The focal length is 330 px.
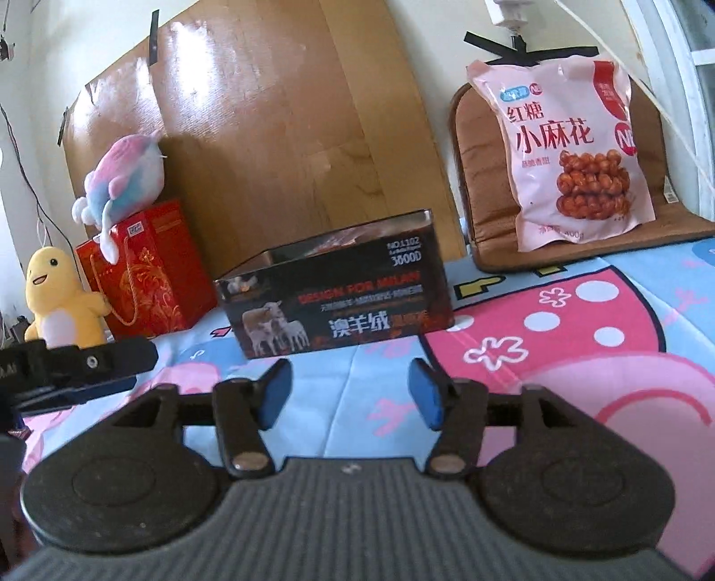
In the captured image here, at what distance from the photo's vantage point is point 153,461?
50mm

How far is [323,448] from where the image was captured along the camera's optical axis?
0.560ft

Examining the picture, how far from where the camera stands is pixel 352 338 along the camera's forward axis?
0.885ft

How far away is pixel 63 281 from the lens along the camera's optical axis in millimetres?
386

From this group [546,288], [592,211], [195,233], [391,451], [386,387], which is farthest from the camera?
[195,233]

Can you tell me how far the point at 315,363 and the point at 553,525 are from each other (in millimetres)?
237

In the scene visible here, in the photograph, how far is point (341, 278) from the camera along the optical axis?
10.03 inches

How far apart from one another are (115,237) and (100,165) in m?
0.115

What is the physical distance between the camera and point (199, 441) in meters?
0.188

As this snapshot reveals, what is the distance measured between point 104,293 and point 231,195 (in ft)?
0.910

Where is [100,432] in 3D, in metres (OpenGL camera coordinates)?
(-0.055, -0.032, -0.053)

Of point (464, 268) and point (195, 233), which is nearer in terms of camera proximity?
point (464, 268)

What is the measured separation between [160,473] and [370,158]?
43.1 centimetres

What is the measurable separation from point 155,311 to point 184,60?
16.20 inches

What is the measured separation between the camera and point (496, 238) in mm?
406

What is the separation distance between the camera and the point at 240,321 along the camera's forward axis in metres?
0.290

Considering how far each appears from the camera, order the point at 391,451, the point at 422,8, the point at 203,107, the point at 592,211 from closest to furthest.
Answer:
the point at 391,451
the point at 592,211
the point at 422,8
the point at 203,107

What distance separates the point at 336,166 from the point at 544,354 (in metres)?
0.355

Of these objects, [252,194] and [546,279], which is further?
[252,194]

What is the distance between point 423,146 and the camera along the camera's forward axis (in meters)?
0.401

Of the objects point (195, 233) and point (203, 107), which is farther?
point (195, 233)

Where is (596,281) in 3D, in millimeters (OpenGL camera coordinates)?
(213, 5, -229)

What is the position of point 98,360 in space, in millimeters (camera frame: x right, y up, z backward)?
(-105, -31, -109)
